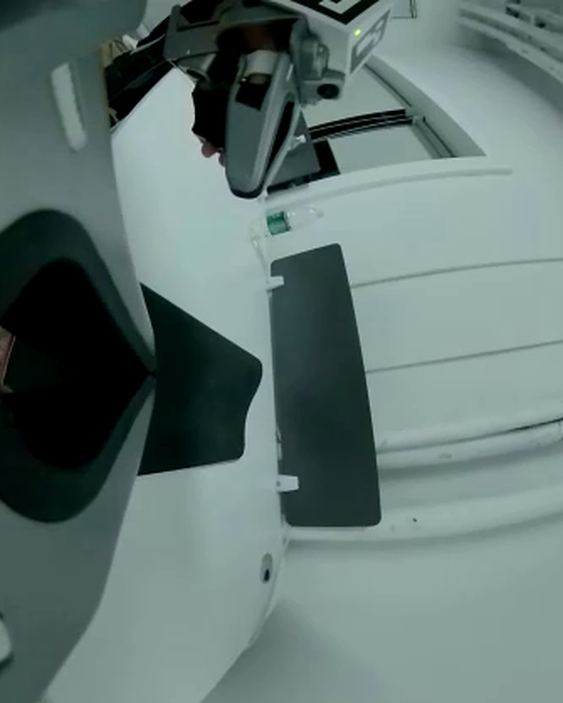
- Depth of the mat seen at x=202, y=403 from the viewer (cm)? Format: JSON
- {"result_cm": 37.6}
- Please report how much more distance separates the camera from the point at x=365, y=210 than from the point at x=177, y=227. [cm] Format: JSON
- {"result_cm": 52.6}
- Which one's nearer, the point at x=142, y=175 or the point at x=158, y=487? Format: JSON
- {"result": "point at x=158, y=487"}
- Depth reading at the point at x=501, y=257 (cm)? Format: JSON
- {"result_cm": 70.5}
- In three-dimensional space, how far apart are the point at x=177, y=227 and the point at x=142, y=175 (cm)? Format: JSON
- {"result_cm": 10.3}
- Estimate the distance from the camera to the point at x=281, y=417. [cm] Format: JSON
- {"result_cm": 66.3}
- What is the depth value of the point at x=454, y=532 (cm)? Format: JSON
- {"result_cm": 46.0}
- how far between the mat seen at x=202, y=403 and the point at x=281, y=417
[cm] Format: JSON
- {"result_cm": 32.7}
